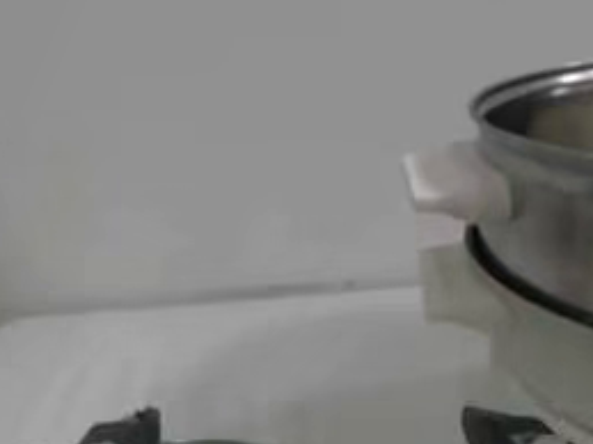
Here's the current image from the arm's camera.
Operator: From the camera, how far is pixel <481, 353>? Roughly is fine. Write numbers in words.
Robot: Five hundred eighty-nine millimetres.
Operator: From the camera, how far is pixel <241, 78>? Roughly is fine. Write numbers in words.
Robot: Six hundred sixty-three millimetres.
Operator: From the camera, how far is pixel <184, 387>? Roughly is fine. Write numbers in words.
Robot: Five hundred seventy-seven millimetres.
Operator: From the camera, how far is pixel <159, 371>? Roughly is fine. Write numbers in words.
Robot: Six hundred three millimetres.
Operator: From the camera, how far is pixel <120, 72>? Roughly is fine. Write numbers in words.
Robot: Six hundred sixty-one millimetres.
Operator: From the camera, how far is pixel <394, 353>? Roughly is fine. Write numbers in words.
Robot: Six hundred one millimetres.
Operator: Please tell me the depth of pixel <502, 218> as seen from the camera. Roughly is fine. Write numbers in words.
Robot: Three hundred forty-seven millimetres.
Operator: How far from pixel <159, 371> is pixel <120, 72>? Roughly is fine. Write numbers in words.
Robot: Two hundred sixty-three millimetres.
